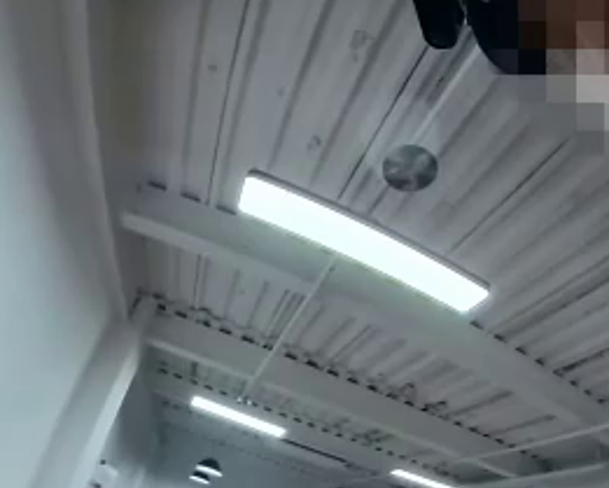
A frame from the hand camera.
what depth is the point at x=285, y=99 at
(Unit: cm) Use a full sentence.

In this image, the depth of the point at x=285, y=99 is roughly 179.3 cm.

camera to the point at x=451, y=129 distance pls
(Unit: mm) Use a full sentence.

The point at x=451, y=129 is at a depth of 1692 mm.

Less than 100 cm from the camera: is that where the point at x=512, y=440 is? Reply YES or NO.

NO

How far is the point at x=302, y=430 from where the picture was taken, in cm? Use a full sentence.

From the viewpoint of this photo, the point at x=302, y=430 is 394.8 cm away.

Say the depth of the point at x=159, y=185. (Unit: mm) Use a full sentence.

The depth of the point at x=159, y=185 is 2294 mm.

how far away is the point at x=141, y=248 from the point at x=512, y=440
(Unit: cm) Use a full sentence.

The direct distance between the point at x=512, y=440 and the point at x=141, y=248 works out to 439.2 cm.

